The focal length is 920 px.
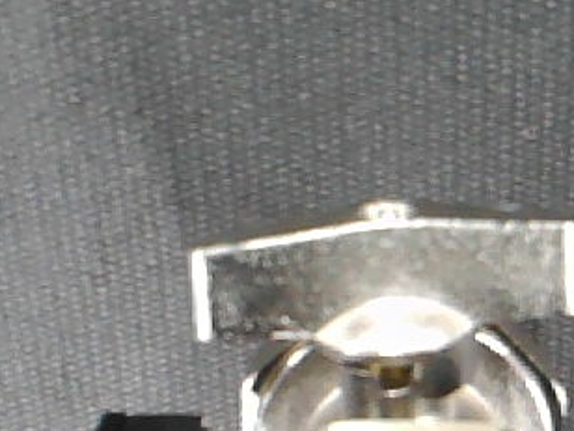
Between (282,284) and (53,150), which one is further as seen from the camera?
(53,150)

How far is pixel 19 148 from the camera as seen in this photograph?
162mm

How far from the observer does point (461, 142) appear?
15.6cm

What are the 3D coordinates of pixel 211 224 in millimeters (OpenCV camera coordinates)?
(-13, 2, 163)

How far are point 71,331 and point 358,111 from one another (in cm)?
6.5

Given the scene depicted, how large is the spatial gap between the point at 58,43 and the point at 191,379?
6.3cm

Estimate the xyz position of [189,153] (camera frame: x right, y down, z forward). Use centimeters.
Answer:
(-1.6, -1.0, 16.0)

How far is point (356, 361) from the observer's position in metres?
0.114

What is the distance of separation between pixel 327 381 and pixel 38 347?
0.220 ft

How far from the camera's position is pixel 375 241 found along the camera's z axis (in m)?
0.114

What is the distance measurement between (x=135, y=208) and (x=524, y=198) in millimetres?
68

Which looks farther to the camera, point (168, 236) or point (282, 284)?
point (168, 236)

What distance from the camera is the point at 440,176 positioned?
6.21 inches

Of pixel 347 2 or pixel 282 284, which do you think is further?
pixel 347 2

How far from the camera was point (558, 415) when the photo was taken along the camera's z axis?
135 millimetres

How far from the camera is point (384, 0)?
15.0 cm

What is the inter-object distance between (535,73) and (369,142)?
0.030 meters

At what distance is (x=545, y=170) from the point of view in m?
0.157

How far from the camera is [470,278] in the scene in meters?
0.114

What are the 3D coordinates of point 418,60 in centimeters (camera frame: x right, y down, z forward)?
(2.2, -2.6, 15.2)

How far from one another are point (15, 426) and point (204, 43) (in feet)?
0.262
